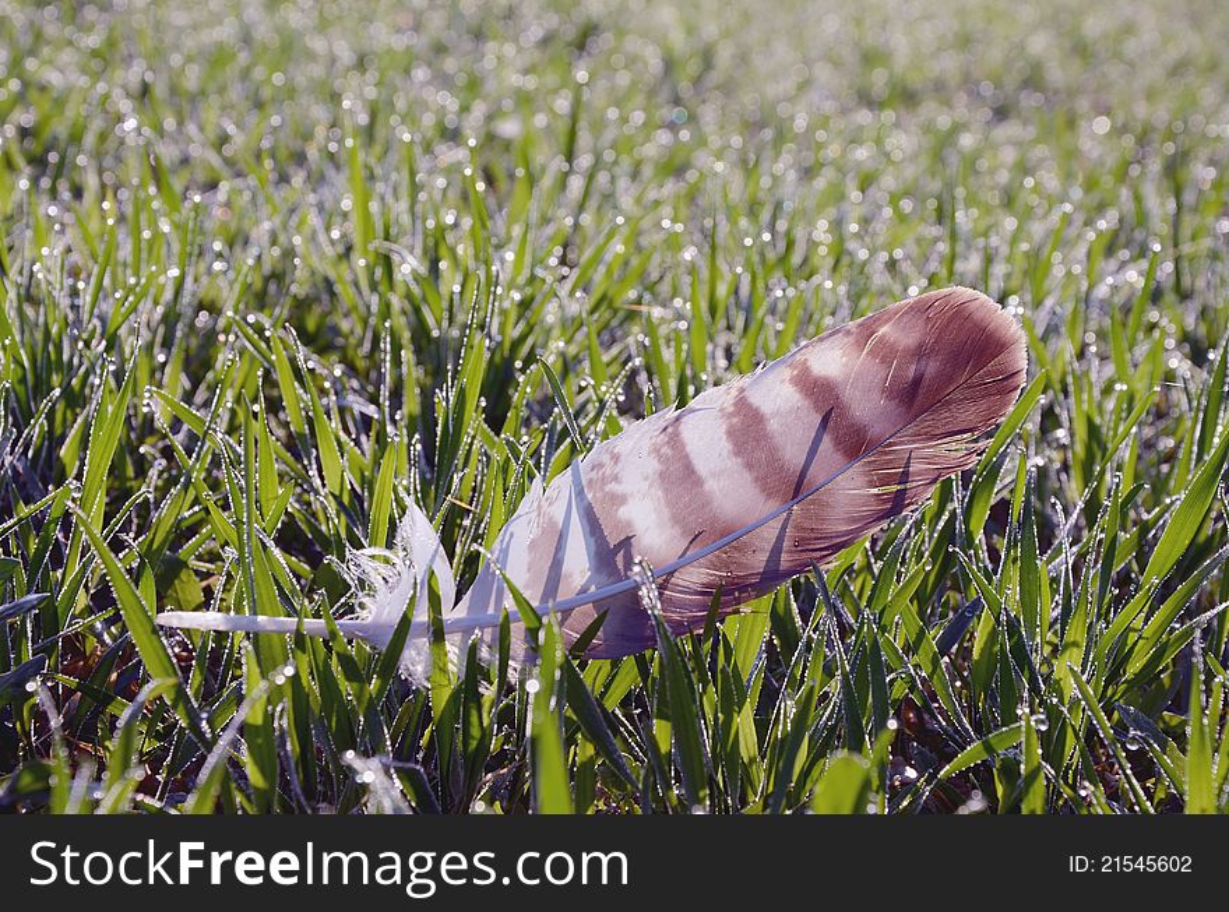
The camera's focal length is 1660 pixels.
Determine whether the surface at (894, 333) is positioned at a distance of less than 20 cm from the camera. nope
